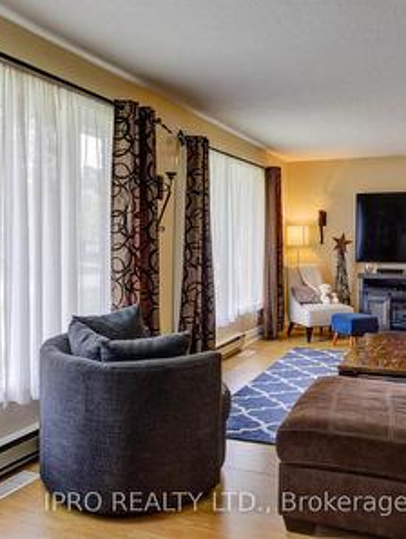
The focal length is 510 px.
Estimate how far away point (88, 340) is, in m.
2.524
